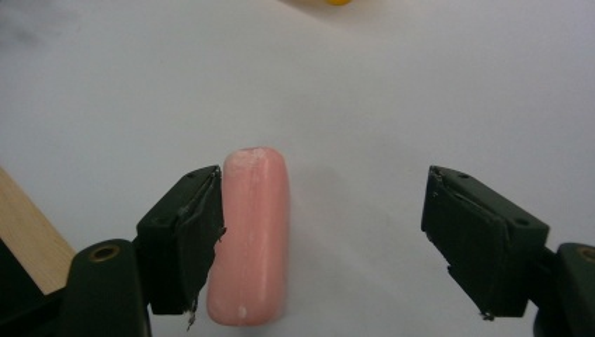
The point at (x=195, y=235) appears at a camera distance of 3 inches.
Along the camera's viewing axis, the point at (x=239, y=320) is 5 inches out.
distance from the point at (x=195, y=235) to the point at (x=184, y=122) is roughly 6 inches
